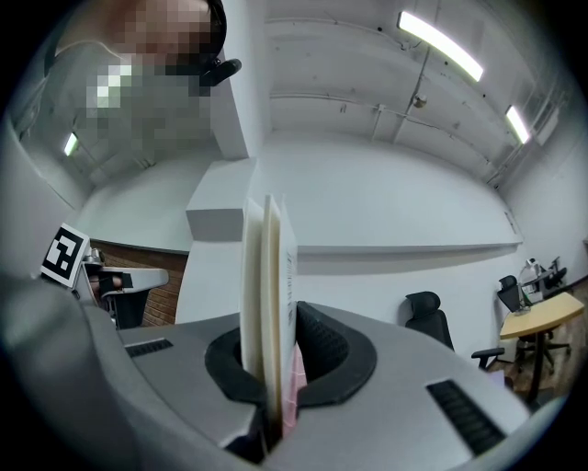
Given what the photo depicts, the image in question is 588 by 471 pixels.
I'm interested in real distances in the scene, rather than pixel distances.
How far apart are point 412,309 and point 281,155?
5.878 feet

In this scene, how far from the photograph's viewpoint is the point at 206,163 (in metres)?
1.377

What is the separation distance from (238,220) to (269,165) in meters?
0.762

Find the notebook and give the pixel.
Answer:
(267,275)

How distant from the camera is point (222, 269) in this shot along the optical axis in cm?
73.8

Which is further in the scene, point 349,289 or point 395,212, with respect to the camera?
point 395,212

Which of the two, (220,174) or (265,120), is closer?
(220,174)

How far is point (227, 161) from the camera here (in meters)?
1.001

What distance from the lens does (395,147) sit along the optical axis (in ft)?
5.005

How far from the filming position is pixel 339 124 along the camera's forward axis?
4.955 feet

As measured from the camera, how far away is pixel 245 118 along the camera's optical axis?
82.8 cm

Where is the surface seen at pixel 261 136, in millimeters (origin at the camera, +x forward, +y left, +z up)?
(1278, 364, 1037)

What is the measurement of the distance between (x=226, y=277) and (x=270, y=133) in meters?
1.809

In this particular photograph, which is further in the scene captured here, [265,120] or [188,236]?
[265,120]

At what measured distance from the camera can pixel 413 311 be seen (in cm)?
68.1

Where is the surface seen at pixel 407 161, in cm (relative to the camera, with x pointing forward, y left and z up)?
(137.4, -143.7, 93.2)

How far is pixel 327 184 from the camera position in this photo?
1.109m

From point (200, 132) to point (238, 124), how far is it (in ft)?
4.880
